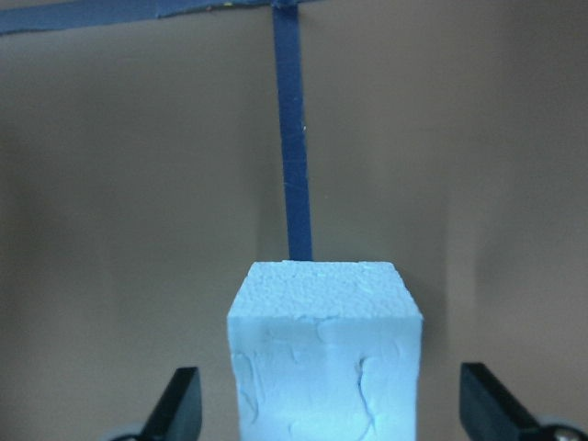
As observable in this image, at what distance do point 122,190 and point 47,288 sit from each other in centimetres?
6.0

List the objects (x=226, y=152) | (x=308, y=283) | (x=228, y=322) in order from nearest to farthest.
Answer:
(x=228, y=322) → (x=308, y=283) → (x=226, y=152)

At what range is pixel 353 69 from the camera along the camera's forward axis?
0.543 feet

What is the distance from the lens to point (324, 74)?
0.17 m

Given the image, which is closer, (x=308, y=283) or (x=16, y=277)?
(x=308, y=283)

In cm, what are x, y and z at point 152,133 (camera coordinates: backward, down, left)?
(-17.6, -3.6, 5.9)

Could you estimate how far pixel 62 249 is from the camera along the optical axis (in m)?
0.19

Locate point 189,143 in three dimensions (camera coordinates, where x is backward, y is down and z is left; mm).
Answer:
(-175, -32, 44)

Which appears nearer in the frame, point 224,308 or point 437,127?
point 437,127

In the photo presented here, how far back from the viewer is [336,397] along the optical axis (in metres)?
0.13

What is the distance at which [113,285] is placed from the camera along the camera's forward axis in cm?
19.0

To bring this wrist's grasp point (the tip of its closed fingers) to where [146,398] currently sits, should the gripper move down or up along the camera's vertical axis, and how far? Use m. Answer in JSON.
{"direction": "down", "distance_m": 0.026}

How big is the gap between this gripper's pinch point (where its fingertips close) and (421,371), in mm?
53

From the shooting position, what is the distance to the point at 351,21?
0.532ft

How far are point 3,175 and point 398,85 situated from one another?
0.17 meters

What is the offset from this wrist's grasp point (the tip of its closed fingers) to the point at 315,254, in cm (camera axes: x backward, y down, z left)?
(-2.1, -4.3, 0.3)

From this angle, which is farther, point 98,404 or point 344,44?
point 98,404

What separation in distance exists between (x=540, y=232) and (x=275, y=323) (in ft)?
0.39

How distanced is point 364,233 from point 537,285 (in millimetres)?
75

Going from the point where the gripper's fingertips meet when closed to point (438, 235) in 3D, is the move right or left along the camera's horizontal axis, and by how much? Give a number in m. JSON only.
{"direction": "right", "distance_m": 0.047}

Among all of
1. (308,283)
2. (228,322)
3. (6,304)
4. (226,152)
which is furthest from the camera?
(6,304)

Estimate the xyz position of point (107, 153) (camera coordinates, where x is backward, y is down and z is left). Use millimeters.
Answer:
(-179, -28, 79)

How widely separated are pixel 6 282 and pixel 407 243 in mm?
179

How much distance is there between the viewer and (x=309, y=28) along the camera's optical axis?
0.16 metres

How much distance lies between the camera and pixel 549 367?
0.18 metres

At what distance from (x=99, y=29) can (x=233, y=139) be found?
6.8 cm

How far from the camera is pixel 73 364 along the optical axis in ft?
0.66
